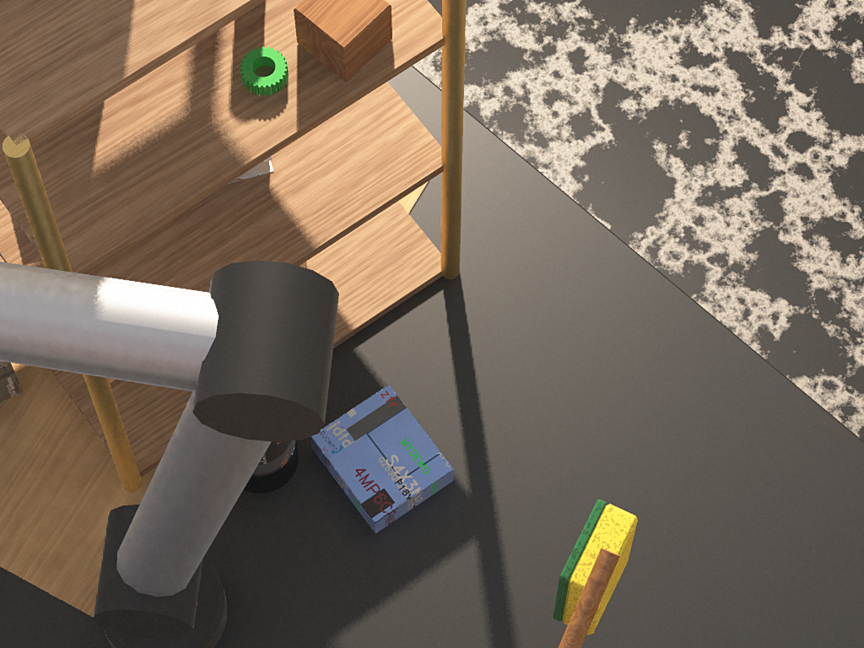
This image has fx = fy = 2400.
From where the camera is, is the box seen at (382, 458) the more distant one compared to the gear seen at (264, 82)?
yep
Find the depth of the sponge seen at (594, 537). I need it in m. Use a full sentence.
The sponge seen at (594, 537) appears at a camera distance of 1.45 m.
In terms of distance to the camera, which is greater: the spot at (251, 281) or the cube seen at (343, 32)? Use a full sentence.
Of the two, the spot at (251, 281) and the cube seen at (343, 32), the farther is the cube seen at (343, 32).
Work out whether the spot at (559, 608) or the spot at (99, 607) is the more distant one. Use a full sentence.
Between the spot at (99, 607) and the spot at (559, 608), the one that lies farther from the camera is the spot at (99, 607).
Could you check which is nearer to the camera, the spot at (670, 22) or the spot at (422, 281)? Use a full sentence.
In the comparison between the spot at (670, 22) and the spot at (422, 281), the closer to the camera is the spot at (422, 281).
